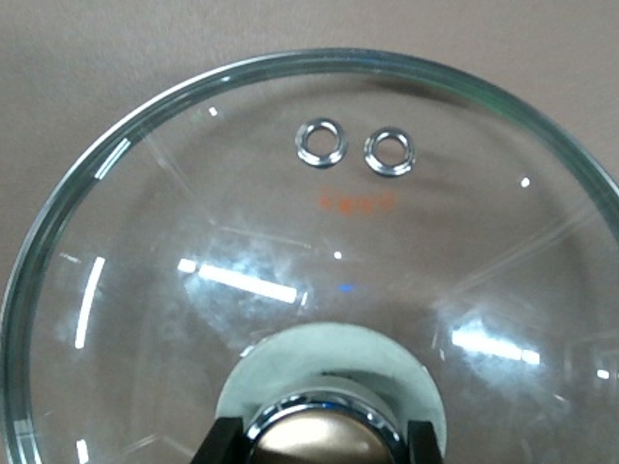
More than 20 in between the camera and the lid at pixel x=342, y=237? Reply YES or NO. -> NO.
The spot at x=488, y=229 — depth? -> 8.3 in.
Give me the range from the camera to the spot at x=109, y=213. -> 8.5 in.
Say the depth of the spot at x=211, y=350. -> 8.8 in.
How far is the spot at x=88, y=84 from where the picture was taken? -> 9.3 in.
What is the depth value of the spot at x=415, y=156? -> 8.3 in.
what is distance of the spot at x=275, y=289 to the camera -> 8.6 in.
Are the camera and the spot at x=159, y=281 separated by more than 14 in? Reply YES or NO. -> NO.
